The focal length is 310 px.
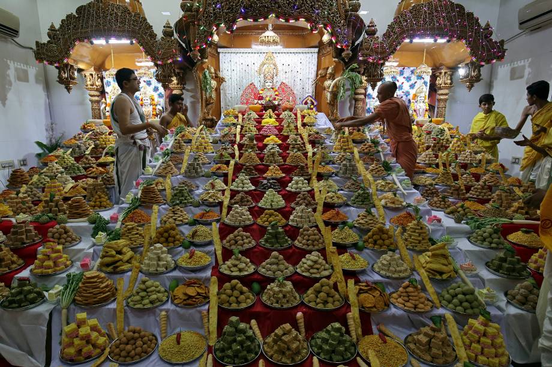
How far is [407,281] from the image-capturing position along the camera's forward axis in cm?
286

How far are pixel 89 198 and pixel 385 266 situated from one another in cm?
397

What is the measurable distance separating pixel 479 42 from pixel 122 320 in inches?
335

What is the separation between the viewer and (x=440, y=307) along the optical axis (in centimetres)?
259

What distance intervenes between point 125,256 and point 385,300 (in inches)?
93.4

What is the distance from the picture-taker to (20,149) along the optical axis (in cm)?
762

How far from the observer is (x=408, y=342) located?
2.32 metres

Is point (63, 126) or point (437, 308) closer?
point (437, 308)

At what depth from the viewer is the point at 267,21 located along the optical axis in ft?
29.8

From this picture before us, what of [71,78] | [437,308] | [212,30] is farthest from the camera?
[71,78]

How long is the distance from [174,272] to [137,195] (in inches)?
59.1

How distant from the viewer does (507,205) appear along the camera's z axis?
4125mm

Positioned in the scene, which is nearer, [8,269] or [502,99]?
[8,269]

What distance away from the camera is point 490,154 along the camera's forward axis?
248 inches

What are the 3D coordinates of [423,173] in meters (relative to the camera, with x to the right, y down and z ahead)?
(2.60, -0.17, 5.50)

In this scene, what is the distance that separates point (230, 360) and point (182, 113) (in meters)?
5.98

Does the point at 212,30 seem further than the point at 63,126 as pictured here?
No

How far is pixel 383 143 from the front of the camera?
5.32 metres

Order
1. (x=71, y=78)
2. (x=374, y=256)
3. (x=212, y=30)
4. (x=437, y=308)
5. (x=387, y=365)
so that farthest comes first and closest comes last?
1. (x=71, y=78)
2. (x=212, y=30)
3. (x=374, y=256)
4. (x=437, y=308)
5. (x=387, y=365)

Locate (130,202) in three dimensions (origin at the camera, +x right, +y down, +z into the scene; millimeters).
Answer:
(-1754, 224, 3773)

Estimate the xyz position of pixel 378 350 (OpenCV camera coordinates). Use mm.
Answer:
(738, 1201, 2246)

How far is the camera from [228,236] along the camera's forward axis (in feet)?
10.5

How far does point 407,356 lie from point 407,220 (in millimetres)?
1610
